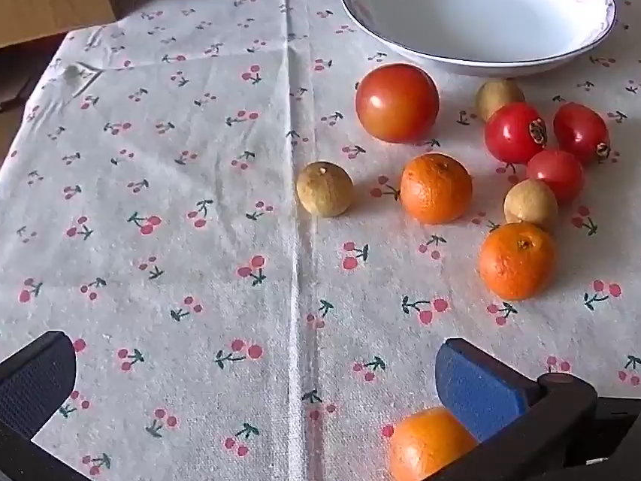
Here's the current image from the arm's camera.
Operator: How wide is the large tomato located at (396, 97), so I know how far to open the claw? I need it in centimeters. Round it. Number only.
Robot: 4
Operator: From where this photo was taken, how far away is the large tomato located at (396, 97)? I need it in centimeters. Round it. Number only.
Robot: 27
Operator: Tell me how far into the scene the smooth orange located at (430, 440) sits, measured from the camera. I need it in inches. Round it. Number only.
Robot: 6
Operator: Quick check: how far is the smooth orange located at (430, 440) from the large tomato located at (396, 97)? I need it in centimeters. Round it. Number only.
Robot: 17
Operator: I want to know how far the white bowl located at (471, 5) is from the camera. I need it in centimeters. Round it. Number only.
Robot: 36
